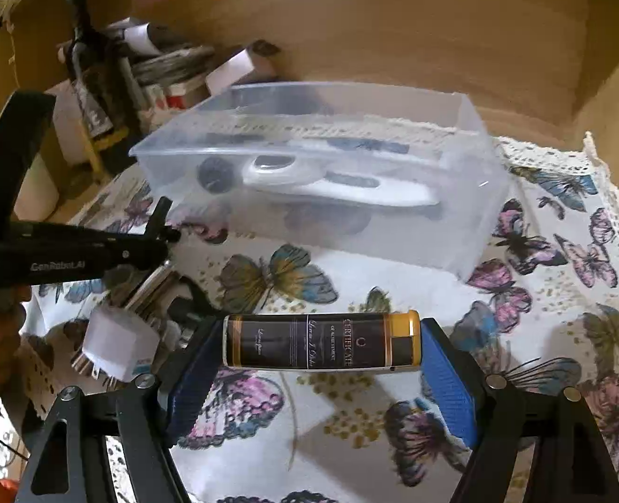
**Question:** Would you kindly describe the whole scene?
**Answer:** A black gripper with blue pads holds a small cylindrical item with a dark label and golden ends above a table covered with a patterned cloth. Behind it is a translucent plastic container with a white device inside, and another black gripper arm is visible on the left. Various items are piled up in the background near a wooden surface.

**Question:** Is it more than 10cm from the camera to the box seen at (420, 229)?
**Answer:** Yes.

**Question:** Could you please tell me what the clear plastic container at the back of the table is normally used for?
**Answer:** It is normally used for storing and organising small items.

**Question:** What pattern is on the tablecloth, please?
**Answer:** Colourful butterflies on white

